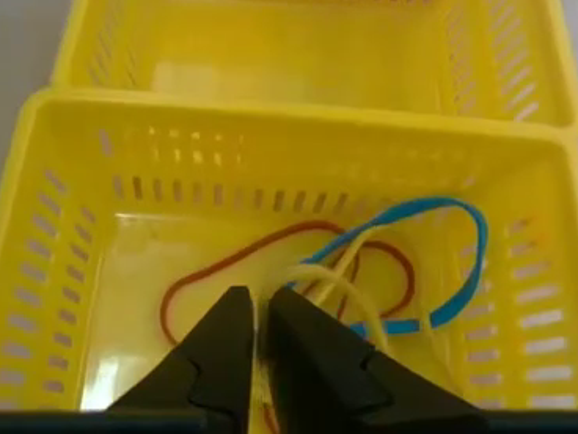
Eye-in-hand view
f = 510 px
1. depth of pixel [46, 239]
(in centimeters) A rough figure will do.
14
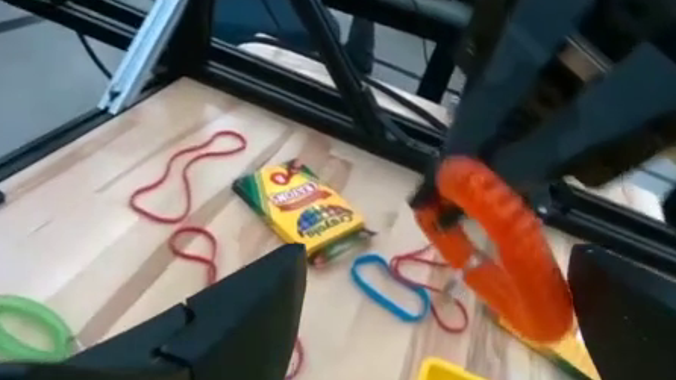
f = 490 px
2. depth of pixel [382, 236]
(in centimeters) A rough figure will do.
44
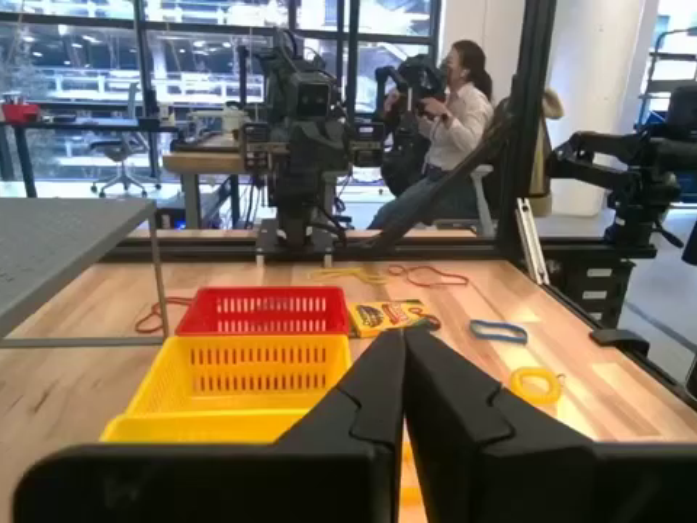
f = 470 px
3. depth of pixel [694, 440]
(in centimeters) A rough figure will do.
37
